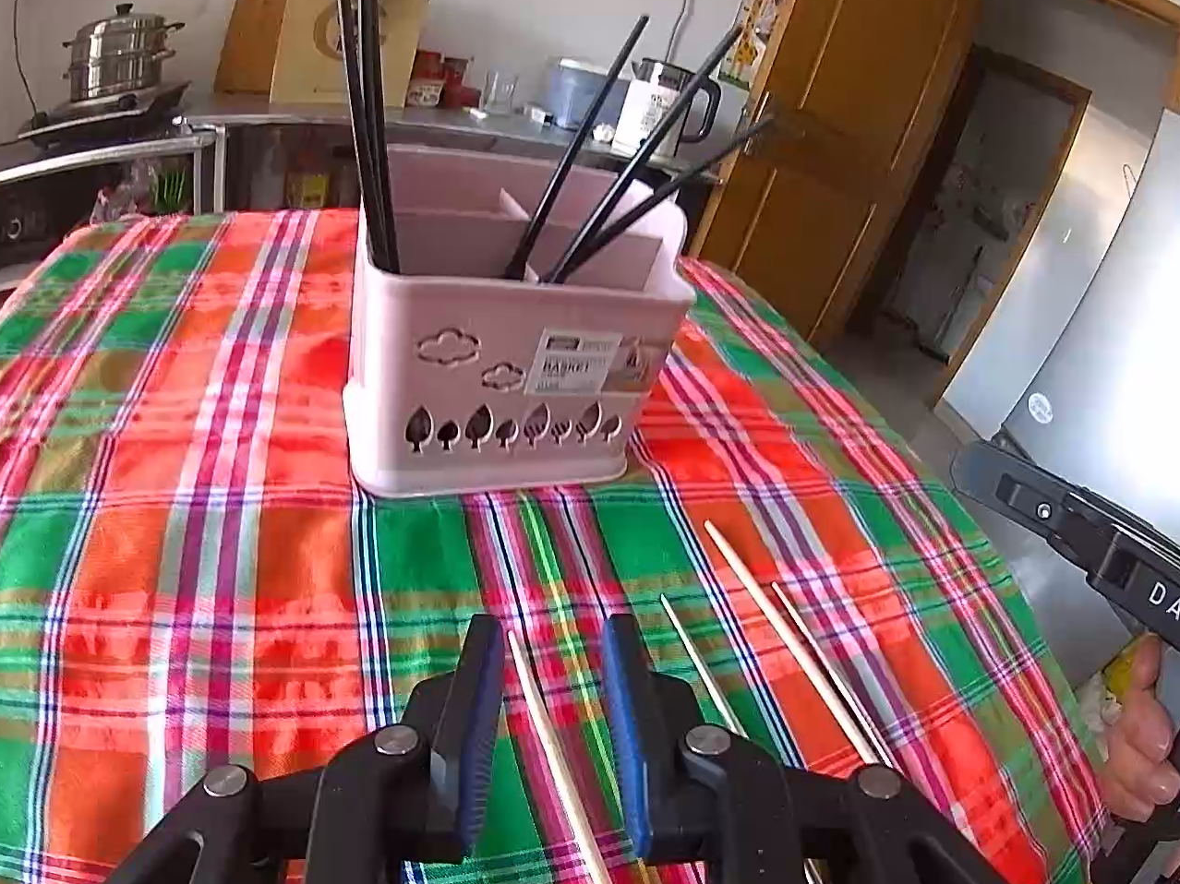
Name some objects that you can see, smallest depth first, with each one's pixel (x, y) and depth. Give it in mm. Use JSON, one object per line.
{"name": "pink plastic basket", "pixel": [463, 377], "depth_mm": 232}
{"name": "white electric kettle", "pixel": [656, 85], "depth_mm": 996}
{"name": "clear drinking glass", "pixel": [500, 85], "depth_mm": 1188}

